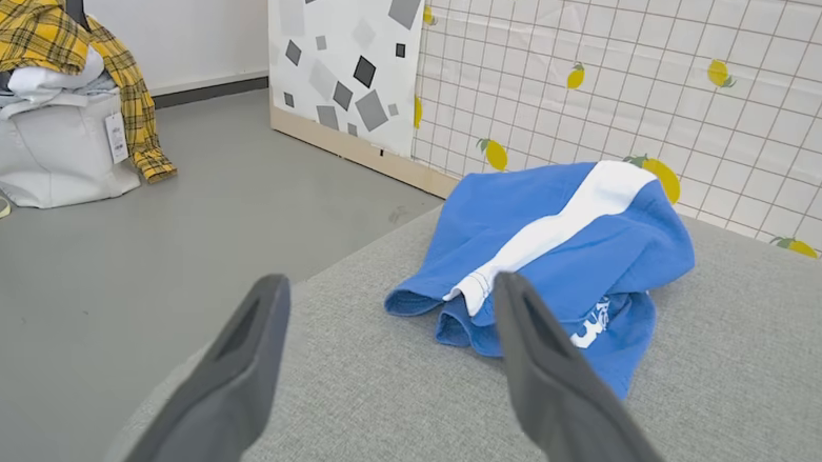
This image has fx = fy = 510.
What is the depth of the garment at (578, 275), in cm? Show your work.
Physical span ≈ 16.2 cm
Edge pixels: (444, 205), (655, 315)
Span in the image = √((655 - 444)² + (315 - 205)²) = 238 px
Depth = focal length × physical span / span in the image = 510 × 16.2 / 238 = 34.7 cm
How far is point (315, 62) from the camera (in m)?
1.366
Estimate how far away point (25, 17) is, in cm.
94.7
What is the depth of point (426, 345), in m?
0.311
